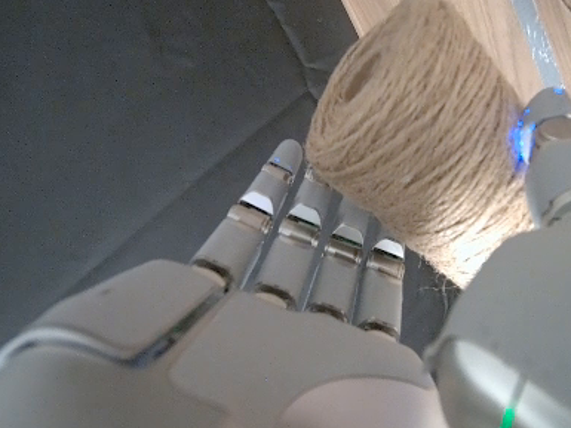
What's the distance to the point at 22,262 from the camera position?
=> Estimated at 47.0 cm.
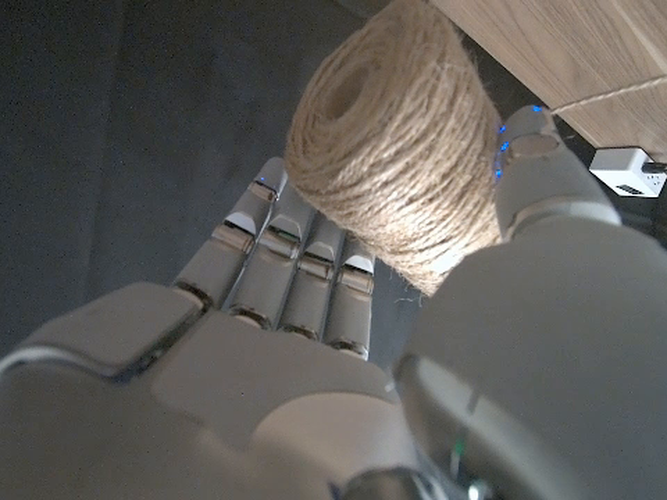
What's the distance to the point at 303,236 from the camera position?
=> Estimated at 12.2 cm.
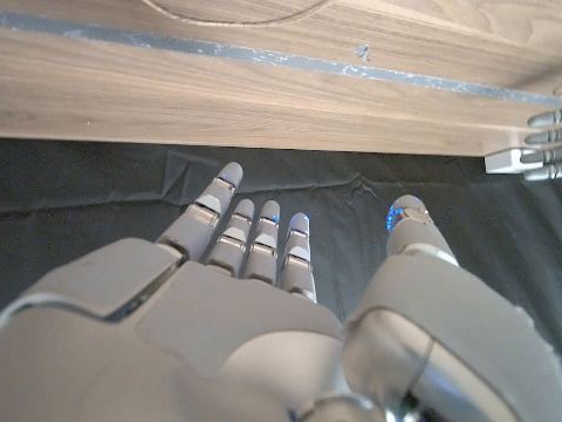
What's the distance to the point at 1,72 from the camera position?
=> Estimated at 25.5 cm.
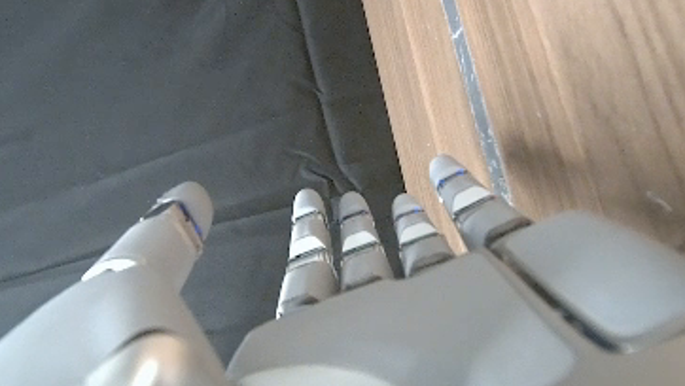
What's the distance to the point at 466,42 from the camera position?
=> Estimated at 24.0 cm.
